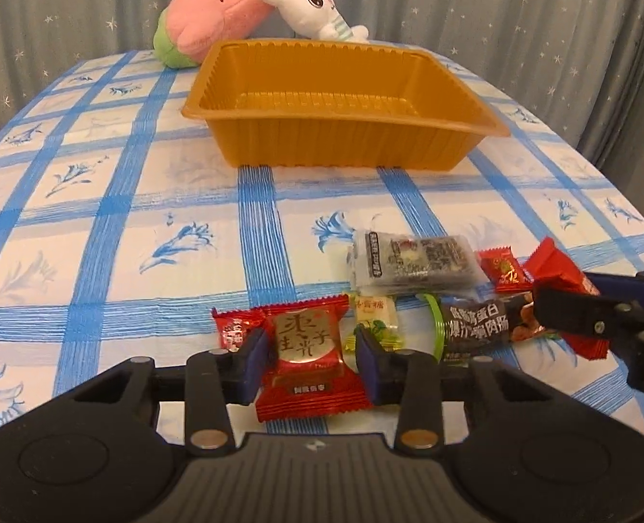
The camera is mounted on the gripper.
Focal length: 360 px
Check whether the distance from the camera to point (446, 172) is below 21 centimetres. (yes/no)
No.

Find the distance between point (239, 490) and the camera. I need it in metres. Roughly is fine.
0.05 metres.

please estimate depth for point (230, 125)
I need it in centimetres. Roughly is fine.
24 centimetres.

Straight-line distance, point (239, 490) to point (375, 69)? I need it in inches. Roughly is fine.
18 inches.

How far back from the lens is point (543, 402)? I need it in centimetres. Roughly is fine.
6 centimetres.

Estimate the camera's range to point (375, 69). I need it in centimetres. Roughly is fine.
39 centimetres.

